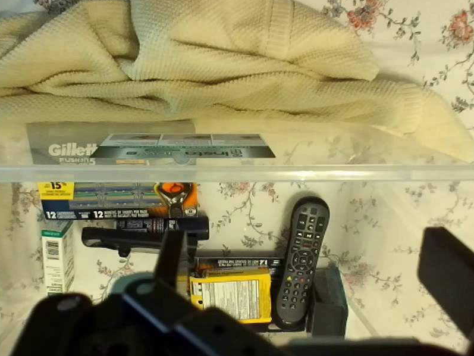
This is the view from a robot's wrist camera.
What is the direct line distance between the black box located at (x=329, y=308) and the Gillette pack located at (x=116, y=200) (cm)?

Approximately 31cm

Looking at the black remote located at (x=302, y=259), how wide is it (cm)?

Approximately 4cm

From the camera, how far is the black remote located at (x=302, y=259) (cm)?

Approximately 58cm

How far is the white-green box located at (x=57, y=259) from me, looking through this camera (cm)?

Approximately 58cm

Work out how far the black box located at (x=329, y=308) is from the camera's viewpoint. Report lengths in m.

Approximately 0.56m

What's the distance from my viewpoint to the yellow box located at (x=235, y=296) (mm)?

Approximately 598mm

